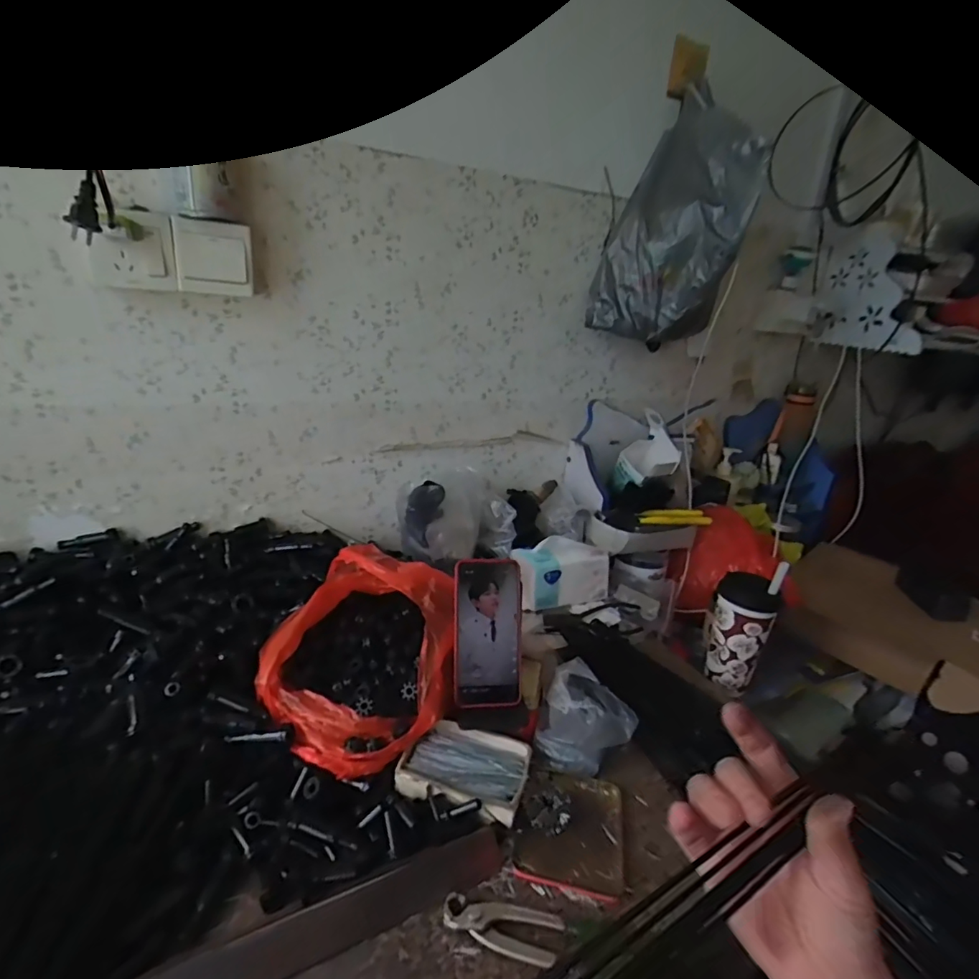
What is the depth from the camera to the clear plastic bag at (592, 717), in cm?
61.3
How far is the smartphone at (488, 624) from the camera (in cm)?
59.9
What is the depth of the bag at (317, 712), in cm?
60.8
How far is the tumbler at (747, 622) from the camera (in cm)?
79.9
